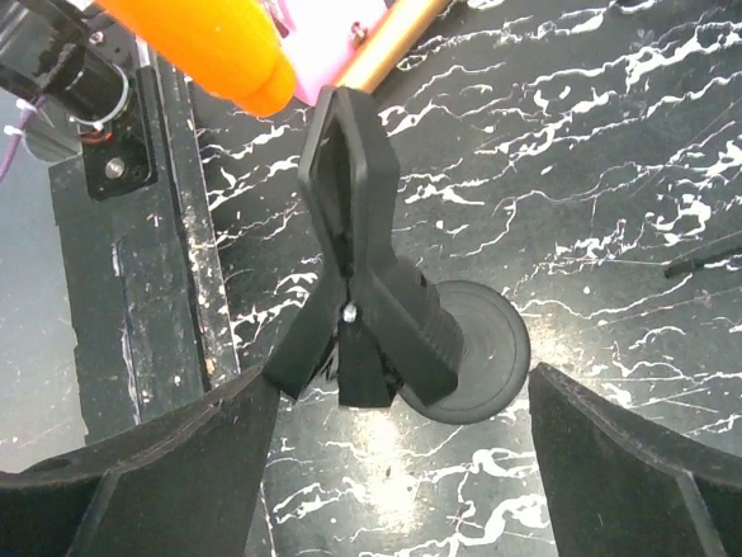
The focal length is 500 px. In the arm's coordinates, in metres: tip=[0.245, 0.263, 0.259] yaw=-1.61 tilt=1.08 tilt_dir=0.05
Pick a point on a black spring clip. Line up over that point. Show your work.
Black spring clip: at (367, 286)
Going straight down, the gripper lands at: (401, 375)
Offset right in the picture: about -0.001 m
Offset up in the picture: about 0.017 m
Picture right, in the arm's axes = (cos(yaw), sin(yaw)) = (cos(-1.61), sin(-1.61)) = (-0.039, -0.999)
Picture up, in the arm's axes = (-sin(yaw), cos(yaw)) = (0.999, -0.039)
Move = offset right * picture right + offset up * picture up = -0.001 * (-0.039, -0.999) + 0.017 * (0.999, -0.039) = (0.017, 0.000) m
Goal = tip + move = (0.245, 0.263) + (0.017, 0.000) = (0.262, 0.263) m
Distance to move = sqrt(0.017^2 + 0.000^2) = 0.017 m
Lined up before moving (within 0.02 m)? 0.017 < 0.02, so yes
